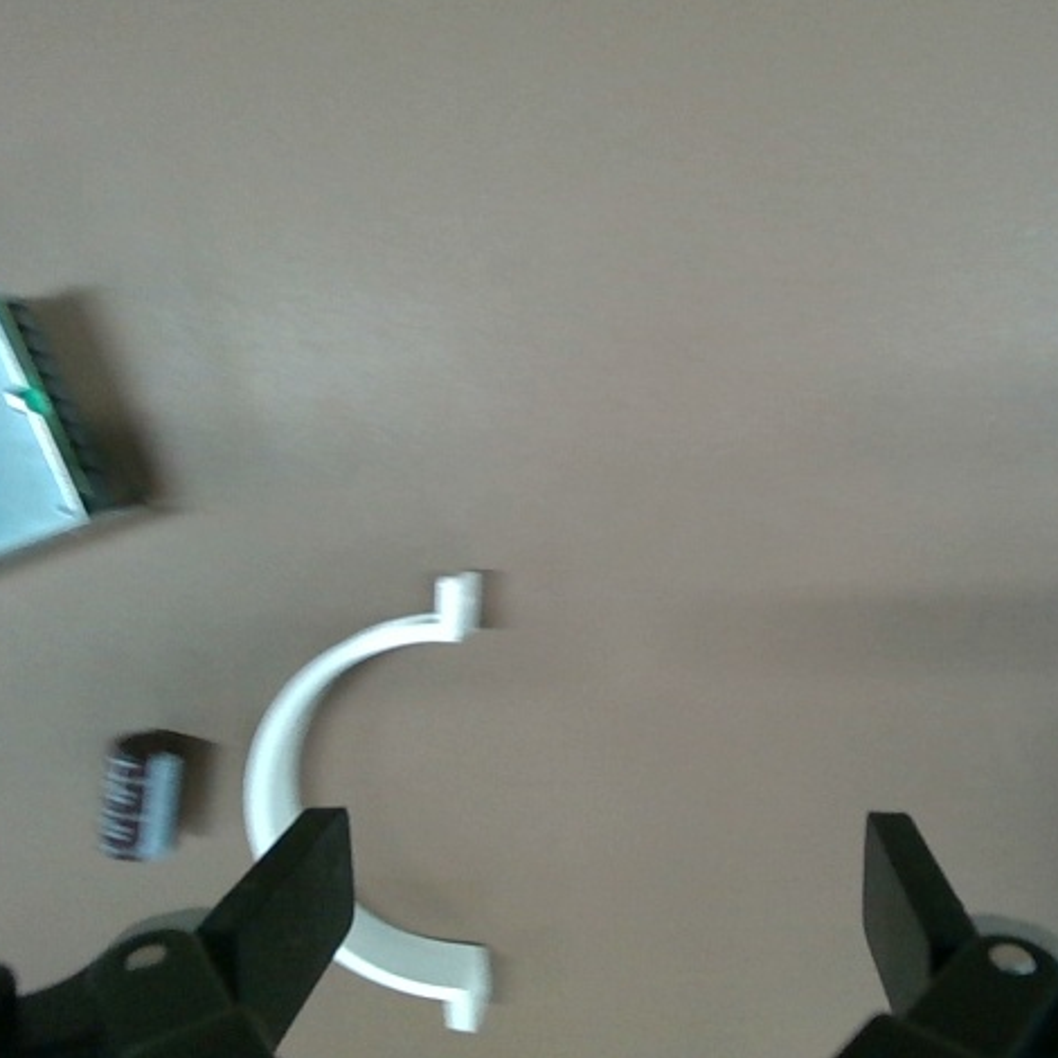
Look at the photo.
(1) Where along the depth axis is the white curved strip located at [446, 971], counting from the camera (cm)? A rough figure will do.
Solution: 38 centimeters
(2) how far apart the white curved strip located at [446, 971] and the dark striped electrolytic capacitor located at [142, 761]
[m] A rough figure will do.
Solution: 0.16 meters
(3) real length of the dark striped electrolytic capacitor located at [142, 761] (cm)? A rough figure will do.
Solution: 5 centimeters
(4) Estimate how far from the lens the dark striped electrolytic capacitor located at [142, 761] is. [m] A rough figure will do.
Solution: 0.36 meters
